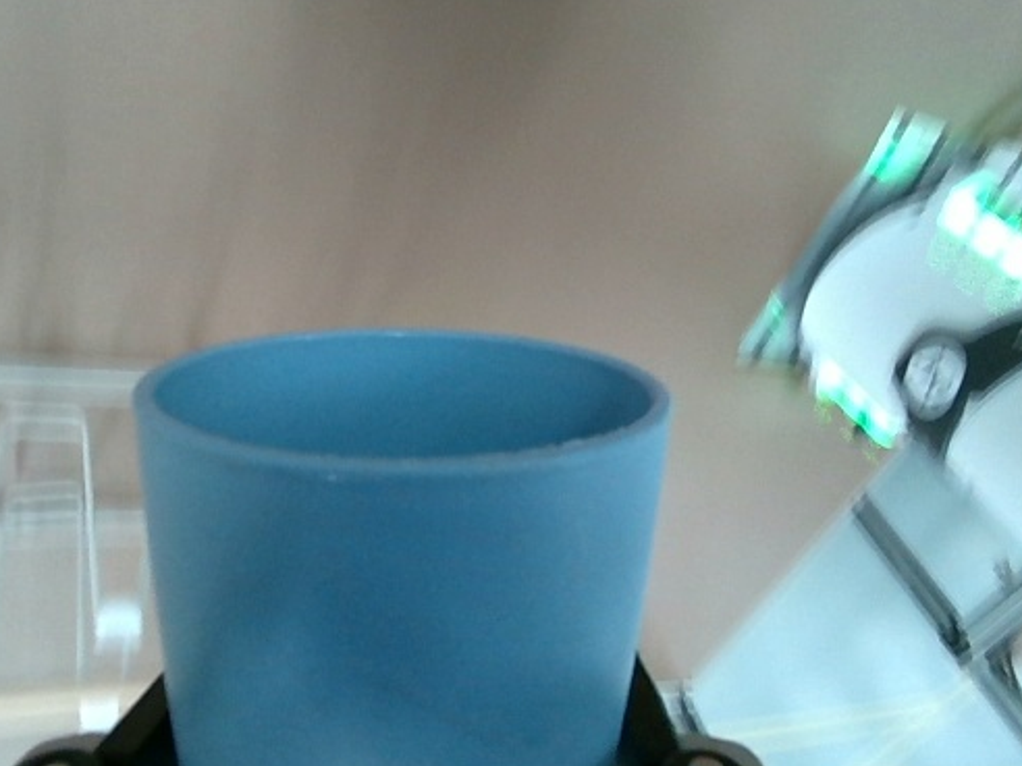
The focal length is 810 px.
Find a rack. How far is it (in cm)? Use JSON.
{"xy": [1, 546], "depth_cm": 53.1}
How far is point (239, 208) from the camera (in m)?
0.424
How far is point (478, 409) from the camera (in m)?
0.156
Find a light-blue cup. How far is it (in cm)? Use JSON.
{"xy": [406, 546], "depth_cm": 8.9}
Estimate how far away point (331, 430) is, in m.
0.156
